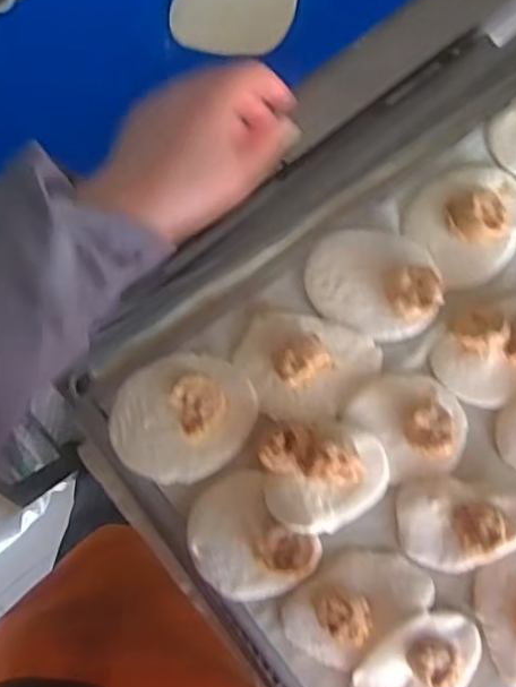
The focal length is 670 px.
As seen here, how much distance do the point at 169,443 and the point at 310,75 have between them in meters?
0.361

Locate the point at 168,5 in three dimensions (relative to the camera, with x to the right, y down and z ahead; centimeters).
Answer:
(-8.0, -30.4, 61.2)

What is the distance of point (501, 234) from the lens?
53.7 cm

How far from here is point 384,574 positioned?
1.716 feet

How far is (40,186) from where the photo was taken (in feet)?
1.125

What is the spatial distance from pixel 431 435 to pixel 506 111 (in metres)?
0.273

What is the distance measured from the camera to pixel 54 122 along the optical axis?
67.8 cm

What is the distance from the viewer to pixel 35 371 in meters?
0.361

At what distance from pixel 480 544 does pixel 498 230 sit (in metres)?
0.247

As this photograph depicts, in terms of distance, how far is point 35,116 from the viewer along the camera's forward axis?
0.673 meters

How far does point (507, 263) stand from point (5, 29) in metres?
0.486

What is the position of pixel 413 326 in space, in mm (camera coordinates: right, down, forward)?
(125, -14, 533)

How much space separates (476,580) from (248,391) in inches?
9.55

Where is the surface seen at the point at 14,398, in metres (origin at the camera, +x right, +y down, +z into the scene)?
(-0.128, 0.029, 0.358)

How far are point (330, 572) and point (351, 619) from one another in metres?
0.038

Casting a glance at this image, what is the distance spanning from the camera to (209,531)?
1.703ft

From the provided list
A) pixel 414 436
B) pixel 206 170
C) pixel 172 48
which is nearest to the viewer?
pixel 206 170

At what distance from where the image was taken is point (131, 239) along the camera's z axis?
14.77 inches

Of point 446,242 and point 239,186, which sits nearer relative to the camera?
point 239,186

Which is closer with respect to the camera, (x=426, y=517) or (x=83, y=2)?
(x=426, y=517)

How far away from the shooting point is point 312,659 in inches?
20.46

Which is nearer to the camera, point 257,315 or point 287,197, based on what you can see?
point 257,315

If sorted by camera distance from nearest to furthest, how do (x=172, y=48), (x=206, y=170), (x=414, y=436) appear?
1. (x=206, y=170)
2. (x=414, y=436)
3. (x=172, y=48)
